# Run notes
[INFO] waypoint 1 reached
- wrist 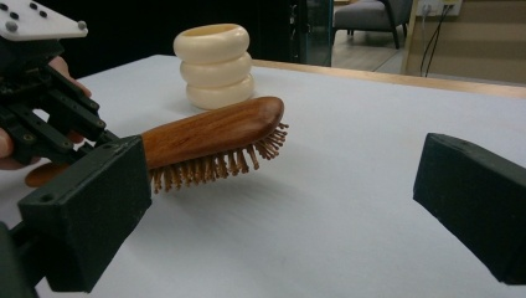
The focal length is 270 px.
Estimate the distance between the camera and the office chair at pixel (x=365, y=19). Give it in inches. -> About 125.5 inches
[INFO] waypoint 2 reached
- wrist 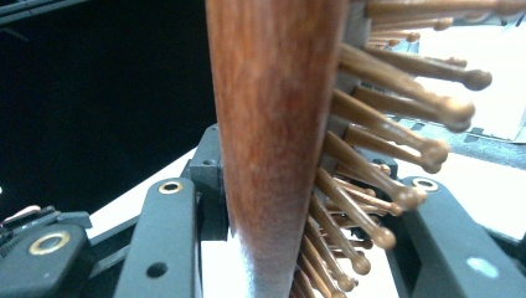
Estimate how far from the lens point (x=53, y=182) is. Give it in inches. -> About 41.9 inches
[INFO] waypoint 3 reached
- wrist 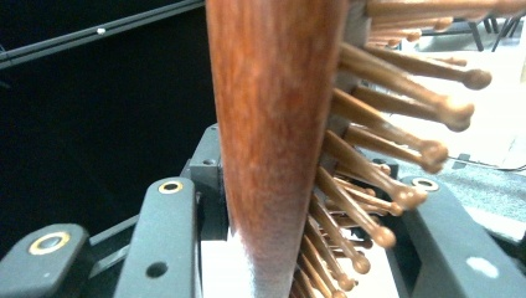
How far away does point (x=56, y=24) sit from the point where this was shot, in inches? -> About 33.8 inches
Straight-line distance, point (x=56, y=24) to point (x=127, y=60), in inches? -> About 9.0 inches
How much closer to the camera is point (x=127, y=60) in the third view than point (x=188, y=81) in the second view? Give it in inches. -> 7.9 inches
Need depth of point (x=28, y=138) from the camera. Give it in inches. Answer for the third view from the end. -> About 7.3 inches
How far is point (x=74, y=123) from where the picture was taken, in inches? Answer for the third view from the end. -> About 9.1 inches
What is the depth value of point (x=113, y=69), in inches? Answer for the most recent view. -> About 39.7 inches
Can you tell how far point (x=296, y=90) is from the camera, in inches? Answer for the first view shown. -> About 16.6 inches
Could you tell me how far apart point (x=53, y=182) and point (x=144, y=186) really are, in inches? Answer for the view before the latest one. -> About 32.2 inches
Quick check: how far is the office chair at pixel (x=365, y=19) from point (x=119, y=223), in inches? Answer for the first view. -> About 145.9 inches
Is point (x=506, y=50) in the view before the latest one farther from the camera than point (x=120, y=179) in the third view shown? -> Yes
